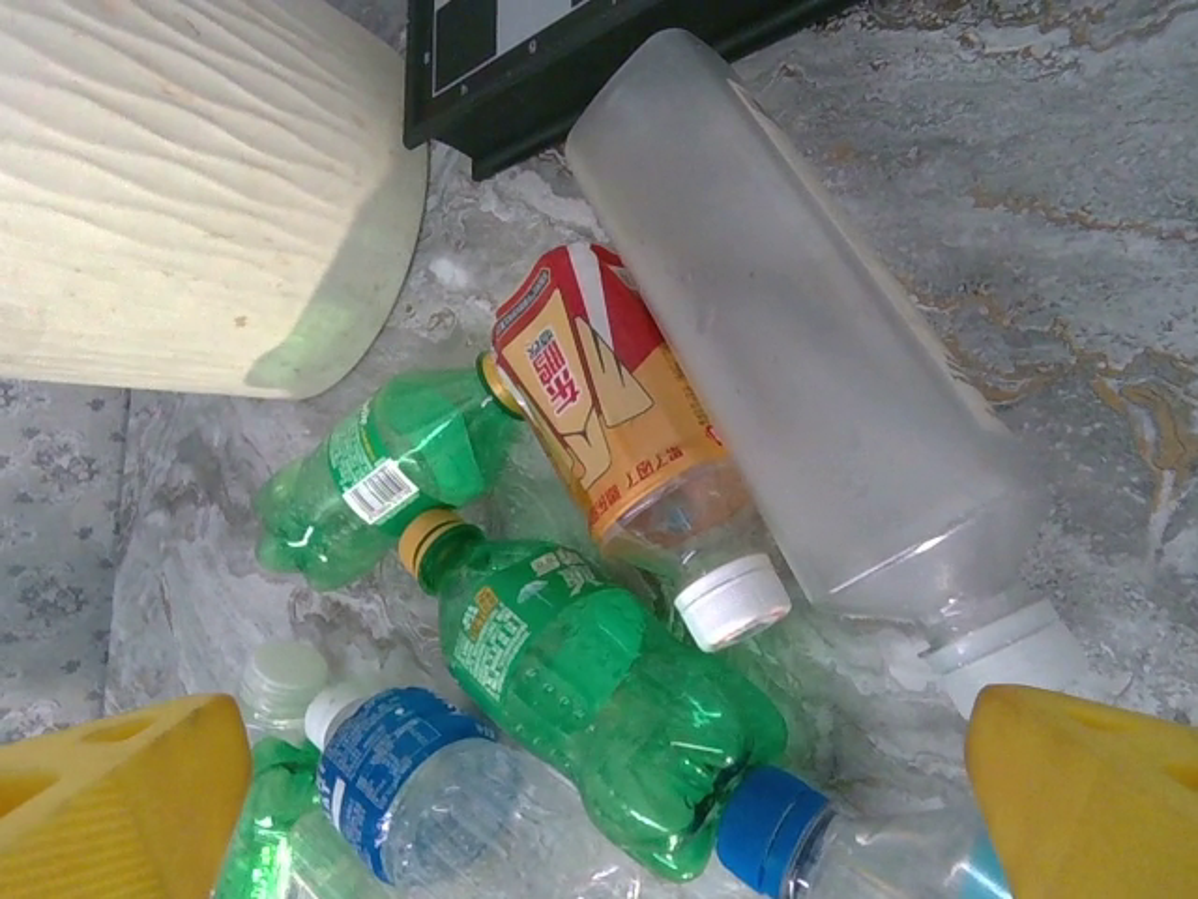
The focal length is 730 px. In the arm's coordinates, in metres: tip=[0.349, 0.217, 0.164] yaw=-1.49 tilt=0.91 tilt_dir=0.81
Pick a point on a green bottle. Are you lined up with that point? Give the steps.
Green bottle: pixel (656, 729)
Where the gripper would land if lowered vertically: (948, 647)
Error right in the picture ≈ -0.064 m
Error up in the picture ≈ -0.021 m
Picture right, in the arm's axes = (cos(yaw), sin(yaw)) = (cos(-1.49), sin(-1.49)) = (0.081, -0.997)
Picture up, in the arm's axes = (-sin(yaw), cos(yaw)) = (0.997, 0.081)
Move = error right × picture right + error up × picture up = -0.064 × (0.081, -0.997) + (-0.021) × (0.997, 0.081) = (-0.026, 0.062) m
New position = tip + move = (0.349, 0.217) + (-0.026, 0.062) = (0.323, 0.279) m
Distance to move = √((-0.026)² + 0.062²) = 0.067 m
Lined up (within 0.02 m)? 0.067 ≥ 0.02, so no
